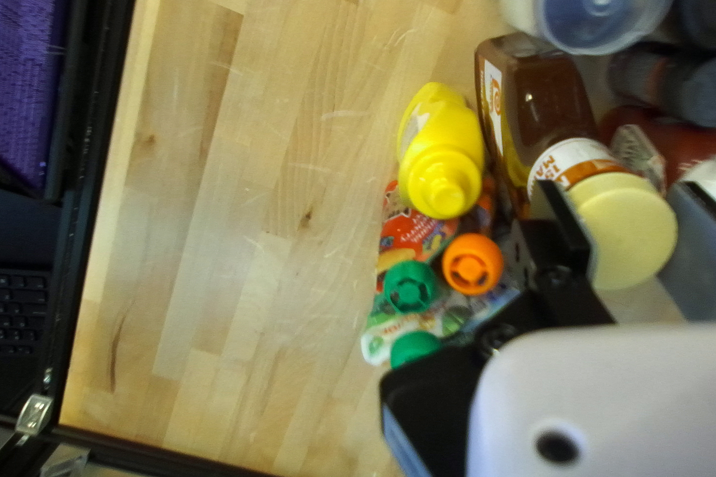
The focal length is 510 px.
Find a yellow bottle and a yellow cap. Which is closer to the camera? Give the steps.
Yellow bottle: at (440, 139), depth ≈ 28.2 cm
Yellow cap: at (626, 215), depth ≈ 15.3 cm
Comparison: 15.3 < 28.2
Closer: yellow cap
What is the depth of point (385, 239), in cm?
35.7
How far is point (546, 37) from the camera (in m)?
0.252
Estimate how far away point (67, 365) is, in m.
0.480
